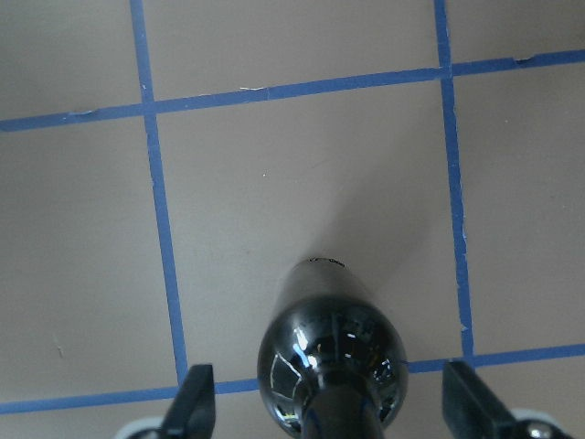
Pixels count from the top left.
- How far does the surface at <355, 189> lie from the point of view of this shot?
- About 34.6 centimeters
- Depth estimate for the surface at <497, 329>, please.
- About 35.1 centimeters
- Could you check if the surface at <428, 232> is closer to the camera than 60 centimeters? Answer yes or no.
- Yes
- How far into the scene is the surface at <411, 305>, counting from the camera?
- About 35.2 centimeters
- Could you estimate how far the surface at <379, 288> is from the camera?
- About 35.1 centimeters
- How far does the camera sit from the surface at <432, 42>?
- About 33.7 centimeters
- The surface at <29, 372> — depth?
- About 36.3 centimeters
